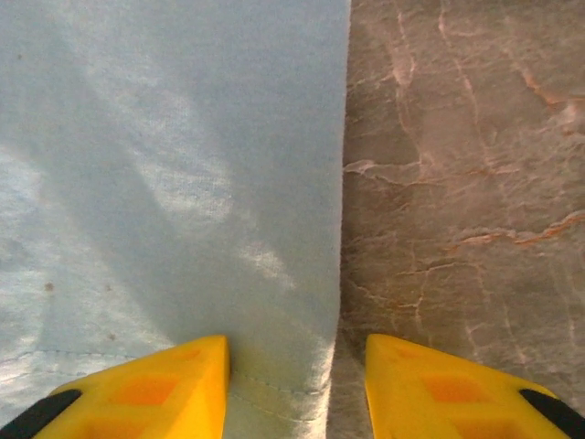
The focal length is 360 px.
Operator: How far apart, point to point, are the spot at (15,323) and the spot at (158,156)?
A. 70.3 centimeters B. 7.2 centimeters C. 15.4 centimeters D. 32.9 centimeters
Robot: B
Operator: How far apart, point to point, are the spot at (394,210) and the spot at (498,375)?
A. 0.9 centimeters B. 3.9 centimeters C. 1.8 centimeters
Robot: B
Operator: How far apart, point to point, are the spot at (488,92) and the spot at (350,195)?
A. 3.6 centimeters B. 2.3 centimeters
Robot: A
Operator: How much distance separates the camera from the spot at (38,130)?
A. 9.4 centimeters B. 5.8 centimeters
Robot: A
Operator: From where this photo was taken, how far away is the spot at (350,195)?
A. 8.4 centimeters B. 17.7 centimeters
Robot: A
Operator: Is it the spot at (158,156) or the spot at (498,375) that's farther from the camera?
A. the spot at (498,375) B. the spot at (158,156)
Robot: B
